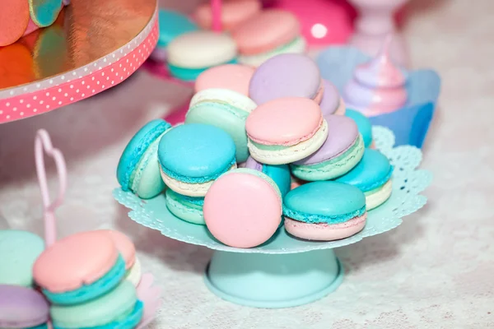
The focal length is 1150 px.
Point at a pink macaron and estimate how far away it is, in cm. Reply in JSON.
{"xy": [286, 130], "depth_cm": 64.7}
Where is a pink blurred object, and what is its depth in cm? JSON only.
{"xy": [41, 172], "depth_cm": 56.4}
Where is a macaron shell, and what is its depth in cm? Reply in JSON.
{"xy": [75, 261], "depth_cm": 54.8}
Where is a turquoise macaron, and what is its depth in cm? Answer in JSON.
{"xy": [324, 210], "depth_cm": 64.0}
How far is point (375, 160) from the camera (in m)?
0.688
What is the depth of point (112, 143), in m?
0.883
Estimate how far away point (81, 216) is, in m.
0.784
